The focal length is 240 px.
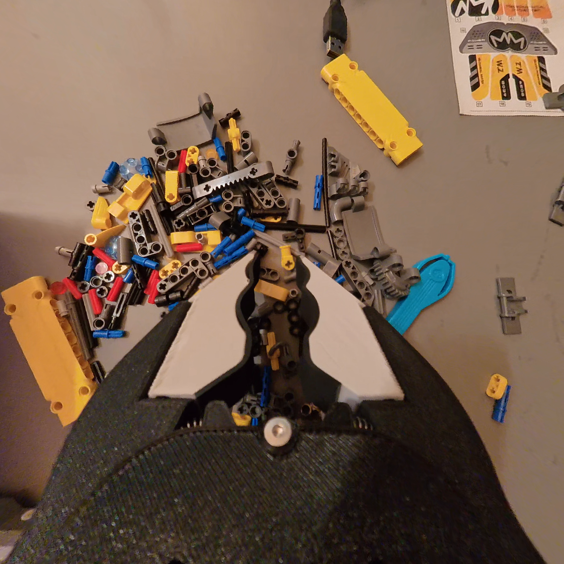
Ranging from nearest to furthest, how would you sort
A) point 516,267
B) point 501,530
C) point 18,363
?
point 501,530 < point 18,363 < point 516,267

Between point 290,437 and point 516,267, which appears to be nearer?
point 290,437

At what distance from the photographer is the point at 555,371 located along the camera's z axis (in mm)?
159

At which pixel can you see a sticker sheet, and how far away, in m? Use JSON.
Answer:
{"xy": [506, 55], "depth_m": 0.185}

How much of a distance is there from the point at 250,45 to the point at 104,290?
0.672ft

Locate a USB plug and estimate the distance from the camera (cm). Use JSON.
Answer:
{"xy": [335, 30], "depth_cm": 16.9}

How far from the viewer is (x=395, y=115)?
6.59 inches

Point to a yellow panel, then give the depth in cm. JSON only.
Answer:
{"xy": [370, 105], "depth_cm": 16.8}

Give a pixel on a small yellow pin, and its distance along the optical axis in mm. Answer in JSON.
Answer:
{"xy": [287, 256], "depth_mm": 153}

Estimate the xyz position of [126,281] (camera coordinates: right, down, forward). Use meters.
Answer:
(-0.097, 0.000, 0.148)

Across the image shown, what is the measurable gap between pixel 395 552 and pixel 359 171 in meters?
0.178

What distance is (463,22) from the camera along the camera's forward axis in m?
0.188

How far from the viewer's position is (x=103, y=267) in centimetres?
15.0

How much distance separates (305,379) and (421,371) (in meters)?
0.034

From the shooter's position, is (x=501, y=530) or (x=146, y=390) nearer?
(x=501, y=530)

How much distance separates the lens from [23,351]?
13.8cm

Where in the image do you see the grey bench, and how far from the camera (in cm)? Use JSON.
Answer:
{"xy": [91, 76], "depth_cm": 16.9}

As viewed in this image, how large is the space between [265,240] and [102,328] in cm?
11.3

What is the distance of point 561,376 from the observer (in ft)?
0.521

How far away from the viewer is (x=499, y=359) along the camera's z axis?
0.159 metres

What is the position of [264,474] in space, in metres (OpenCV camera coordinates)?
(-0.003, 0.037, 0.046)

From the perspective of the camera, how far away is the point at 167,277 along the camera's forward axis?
0.481ft
